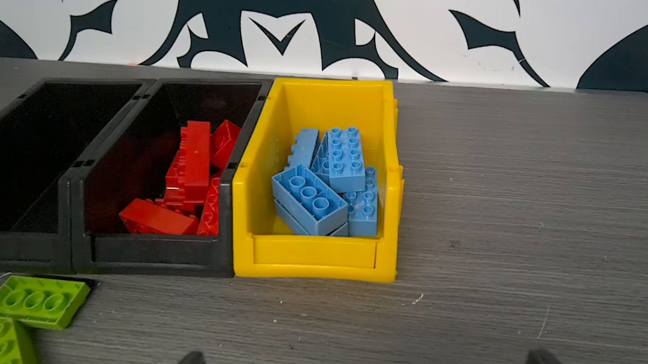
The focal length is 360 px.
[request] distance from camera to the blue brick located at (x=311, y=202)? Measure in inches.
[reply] 11.4 in
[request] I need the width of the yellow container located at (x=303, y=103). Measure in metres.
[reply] 0.121 m
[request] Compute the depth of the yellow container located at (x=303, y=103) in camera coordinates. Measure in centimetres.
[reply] 36.6 cm
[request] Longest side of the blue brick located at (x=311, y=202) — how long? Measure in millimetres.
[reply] 68 mm
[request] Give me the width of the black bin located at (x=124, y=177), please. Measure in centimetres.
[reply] 12.0 cm
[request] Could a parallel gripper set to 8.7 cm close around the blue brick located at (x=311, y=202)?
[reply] Yes
